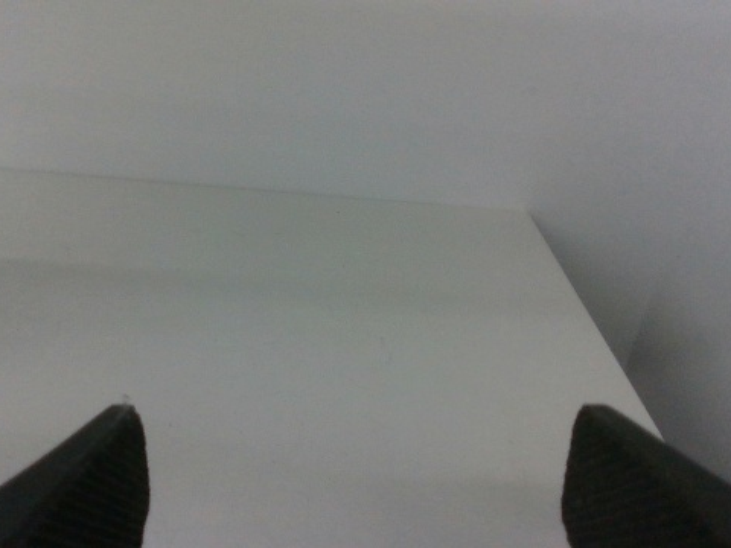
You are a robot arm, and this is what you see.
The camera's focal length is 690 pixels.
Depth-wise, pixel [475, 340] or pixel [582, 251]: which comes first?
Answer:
pixel [475, 340]
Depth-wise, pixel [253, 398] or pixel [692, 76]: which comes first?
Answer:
pixel [253, 398]
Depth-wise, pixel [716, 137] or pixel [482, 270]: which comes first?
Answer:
pixel [482, 270]
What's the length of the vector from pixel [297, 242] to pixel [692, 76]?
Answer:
~365 millimeters
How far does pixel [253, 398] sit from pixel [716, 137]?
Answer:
~492 millimeters
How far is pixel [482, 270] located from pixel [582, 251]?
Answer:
~190 millimeters
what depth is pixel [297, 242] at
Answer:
~546 millimeters
